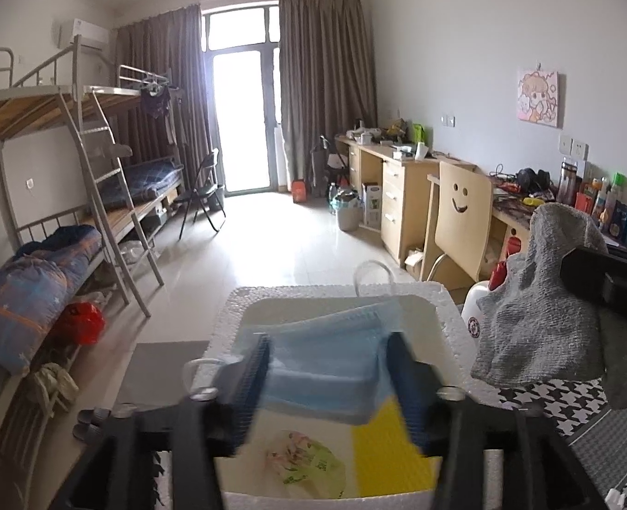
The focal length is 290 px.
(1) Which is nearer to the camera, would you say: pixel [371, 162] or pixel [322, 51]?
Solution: Pixel [371, 162] is nearer the lens.
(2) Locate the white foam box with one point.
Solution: [452, 318]
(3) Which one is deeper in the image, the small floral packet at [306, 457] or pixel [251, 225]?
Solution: It would be pixel [251, 225].
